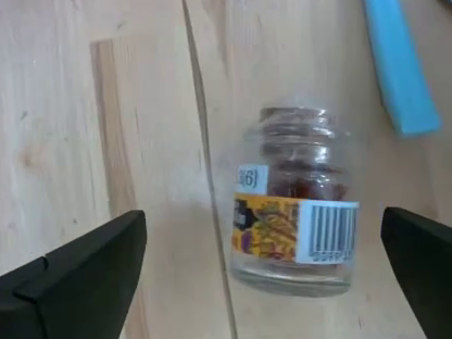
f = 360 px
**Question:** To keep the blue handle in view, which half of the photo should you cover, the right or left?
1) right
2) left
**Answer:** 2

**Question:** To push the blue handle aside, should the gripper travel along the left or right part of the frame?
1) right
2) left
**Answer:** 1

